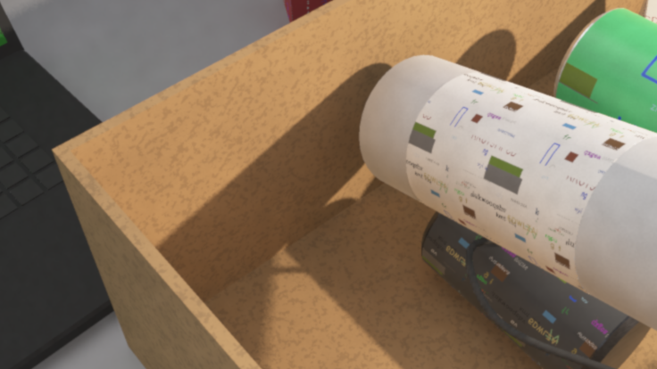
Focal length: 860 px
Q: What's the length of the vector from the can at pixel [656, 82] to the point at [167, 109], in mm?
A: Roughly 262 millimetres.
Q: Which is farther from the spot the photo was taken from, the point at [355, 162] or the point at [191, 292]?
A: The point at [355, 162].
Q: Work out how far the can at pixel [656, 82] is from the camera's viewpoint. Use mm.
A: Roughly 466 millimetres.
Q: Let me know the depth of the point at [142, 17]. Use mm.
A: Roughly 694 millimetres.
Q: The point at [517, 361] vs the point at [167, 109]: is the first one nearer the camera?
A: No.
